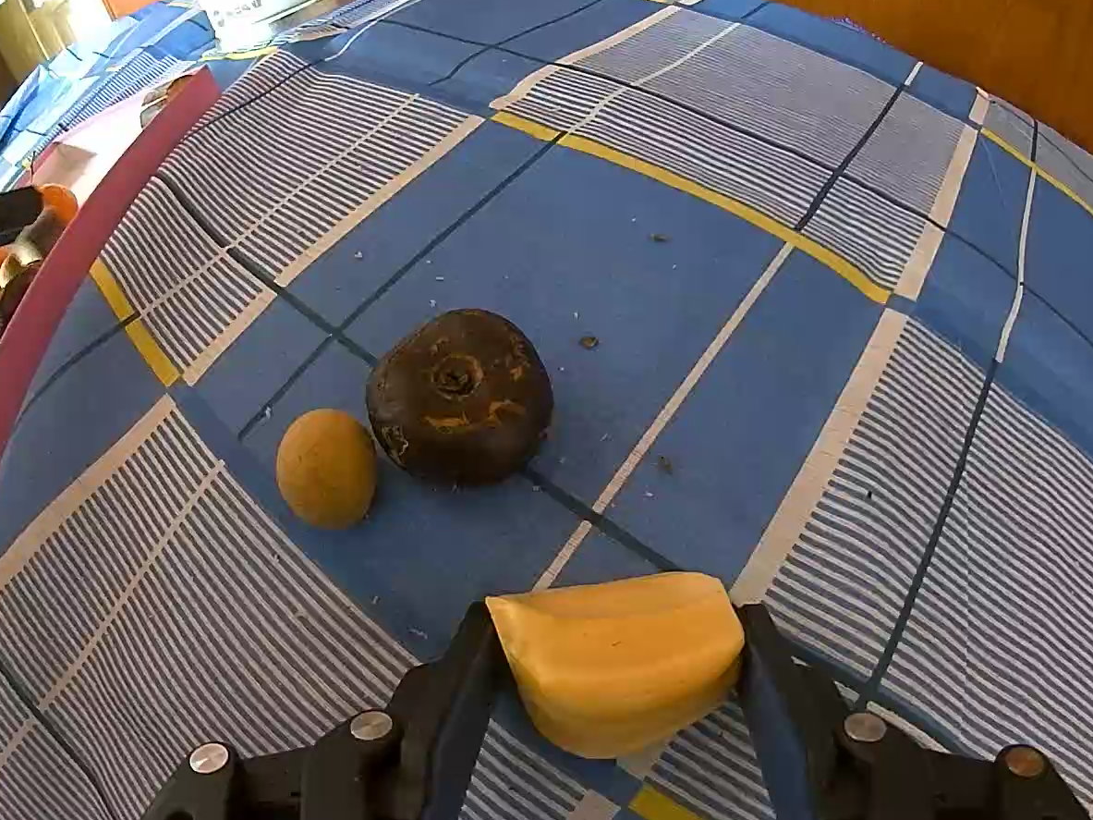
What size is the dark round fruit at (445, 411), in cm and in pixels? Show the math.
Real span: about 4.0 cm
Endpoints: (382, 448), (539, 357)
Span in pixels = sqrt((539 - 382)^2 + (448 - 357)^2) = 181 px
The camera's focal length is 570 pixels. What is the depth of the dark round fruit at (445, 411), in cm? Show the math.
Depth = focal length * real span / span in pixels = 570 * 4.0 / 181 = 12.6 cm
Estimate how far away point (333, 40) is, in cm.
22.8
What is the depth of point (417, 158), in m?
0.18
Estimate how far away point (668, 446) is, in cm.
13.7
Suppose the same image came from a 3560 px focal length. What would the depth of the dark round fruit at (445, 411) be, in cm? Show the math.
Depth = focal length * real span / span in pixels = 3560 * 4.0 / 181 = 78.7 cm
